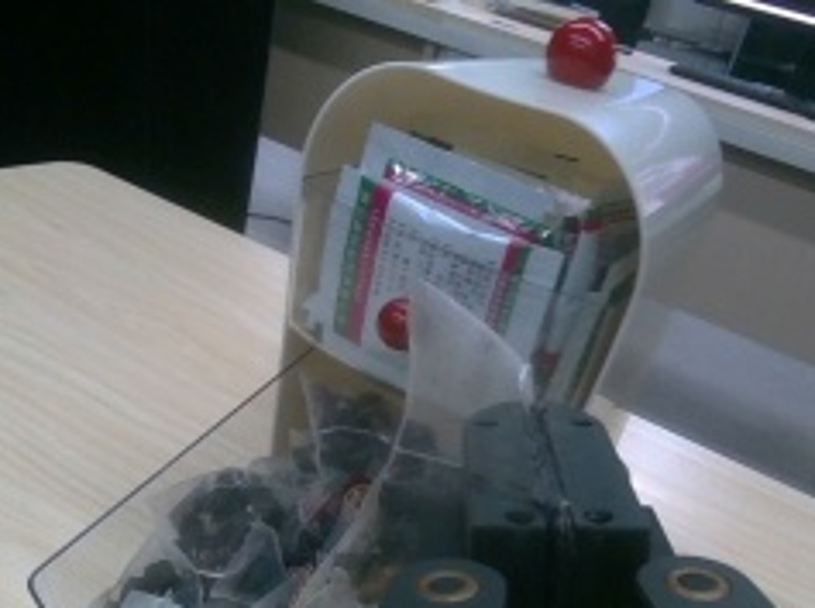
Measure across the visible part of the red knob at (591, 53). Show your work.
Real size ≈ 2.6 cm
Edge pixels: (545, 53), (617, 53)
Size in the image = 617 - 545 = 72 px
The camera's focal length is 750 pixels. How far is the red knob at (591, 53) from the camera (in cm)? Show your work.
Distance = focal length × real size / size in the image = 750 × 2.6 / 72 = 27.1 cm
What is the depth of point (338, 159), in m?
0.27
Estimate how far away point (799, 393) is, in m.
2.21
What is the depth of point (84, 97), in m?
1.14
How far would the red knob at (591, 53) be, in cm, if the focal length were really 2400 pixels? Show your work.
Distance = focal length × real size / size in the image = 2400 × 2.6 / 72 = 86.7 cm
